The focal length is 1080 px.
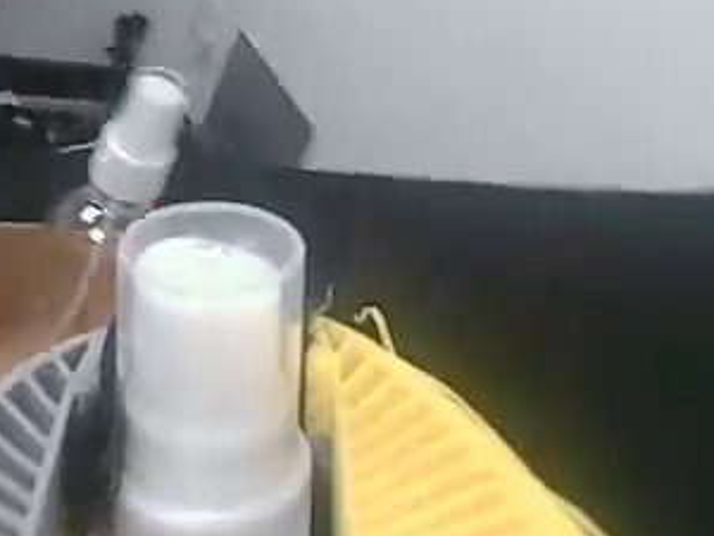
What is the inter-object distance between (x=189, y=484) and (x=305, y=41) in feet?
4.119

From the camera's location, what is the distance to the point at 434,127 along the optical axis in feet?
3.748

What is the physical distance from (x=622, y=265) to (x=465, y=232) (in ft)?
0.329

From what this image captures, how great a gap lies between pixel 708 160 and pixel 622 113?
9.4 centimetres

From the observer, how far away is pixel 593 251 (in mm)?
658

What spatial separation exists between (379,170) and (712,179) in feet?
1.442

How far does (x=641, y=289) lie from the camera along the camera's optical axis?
643 millimetres

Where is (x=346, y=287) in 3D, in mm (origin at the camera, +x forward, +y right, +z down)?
(541, -5, 9)

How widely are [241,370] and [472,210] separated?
0.536 meters

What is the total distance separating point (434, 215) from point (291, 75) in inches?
30.93

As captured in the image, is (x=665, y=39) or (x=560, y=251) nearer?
(x=560, y=251)

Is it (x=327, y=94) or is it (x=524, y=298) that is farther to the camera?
(x=327, y=94)

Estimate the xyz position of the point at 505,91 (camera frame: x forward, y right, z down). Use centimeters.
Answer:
(104.7, 14.3, -17.0)

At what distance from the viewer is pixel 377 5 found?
1.208 m

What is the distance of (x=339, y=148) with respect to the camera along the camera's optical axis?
1294mm

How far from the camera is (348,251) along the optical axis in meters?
0.568

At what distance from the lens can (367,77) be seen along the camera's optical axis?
1.231 m

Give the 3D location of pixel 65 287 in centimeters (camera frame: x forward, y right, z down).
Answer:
(39.4, -10.7, 0.7)

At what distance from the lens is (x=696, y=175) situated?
0.875 meters

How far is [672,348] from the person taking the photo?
1.982 ft

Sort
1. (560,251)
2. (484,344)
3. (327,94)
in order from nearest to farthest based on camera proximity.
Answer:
1. (484,344)
2. (560,251)
3. (327,94)

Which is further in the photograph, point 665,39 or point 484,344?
point 665,39

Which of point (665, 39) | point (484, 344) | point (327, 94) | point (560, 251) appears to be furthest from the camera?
point (327, 94)
